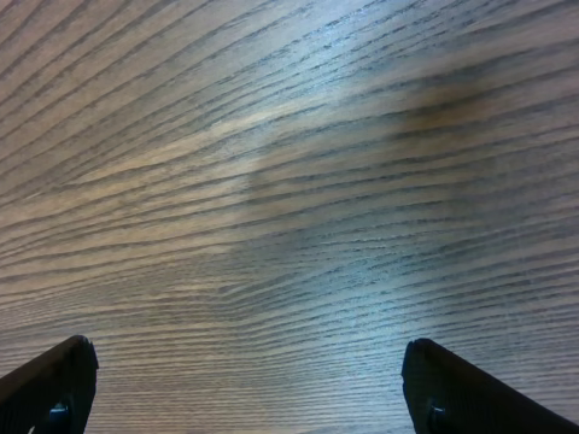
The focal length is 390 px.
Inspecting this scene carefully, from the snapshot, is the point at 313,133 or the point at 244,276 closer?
the point at 313,133

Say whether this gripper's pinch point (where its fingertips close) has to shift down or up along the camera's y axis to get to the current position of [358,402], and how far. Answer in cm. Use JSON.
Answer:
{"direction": "down", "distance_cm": 5.6}

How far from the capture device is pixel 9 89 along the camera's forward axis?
0.17m

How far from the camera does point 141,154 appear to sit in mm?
172

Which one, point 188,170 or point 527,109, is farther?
point 188,170

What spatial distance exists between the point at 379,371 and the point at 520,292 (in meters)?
0.07

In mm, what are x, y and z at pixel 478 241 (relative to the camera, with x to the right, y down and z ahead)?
(71, 9, 156)

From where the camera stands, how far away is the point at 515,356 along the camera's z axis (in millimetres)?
170

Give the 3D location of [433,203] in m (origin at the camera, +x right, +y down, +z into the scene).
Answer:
(0.054, -0.005, 0.154)

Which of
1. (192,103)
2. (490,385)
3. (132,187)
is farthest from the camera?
(132,187)

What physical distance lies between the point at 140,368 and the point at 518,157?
0.701 ft

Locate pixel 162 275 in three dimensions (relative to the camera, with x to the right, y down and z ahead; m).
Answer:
(-0.065, 0.030, 0.194)

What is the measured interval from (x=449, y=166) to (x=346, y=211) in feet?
0.13

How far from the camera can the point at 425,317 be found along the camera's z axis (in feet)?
0.56

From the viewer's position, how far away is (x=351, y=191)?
6.26 inches

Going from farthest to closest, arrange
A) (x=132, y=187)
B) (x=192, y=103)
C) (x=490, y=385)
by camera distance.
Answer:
(x=132, y=187), (x=192, y=103), (x=490, y=385)

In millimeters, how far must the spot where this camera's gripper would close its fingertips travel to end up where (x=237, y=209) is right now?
88

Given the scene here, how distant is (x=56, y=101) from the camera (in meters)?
0.17

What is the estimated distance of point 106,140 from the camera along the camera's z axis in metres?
0.17

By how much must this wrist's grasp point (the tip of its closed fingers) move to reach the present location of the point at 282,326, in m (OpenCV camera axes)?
(0.007, 0.018, 0.095)

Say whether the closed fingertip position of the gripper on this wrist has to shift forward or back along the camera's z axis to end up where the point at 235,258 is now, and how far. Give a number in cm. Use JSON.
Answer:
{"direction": "forward", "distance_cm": 8.7}

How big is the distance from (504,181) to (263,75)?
9.6 cm

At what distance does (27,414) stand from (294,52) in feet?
0.44

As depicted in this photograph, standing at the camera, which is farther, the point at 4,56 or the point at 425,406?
the point at 4,56

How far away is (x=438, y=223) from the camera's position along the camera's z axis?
0.514ft

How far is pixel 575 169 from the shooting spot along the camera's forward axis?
14.1 centimetres

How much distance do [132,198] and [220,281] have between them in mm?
58
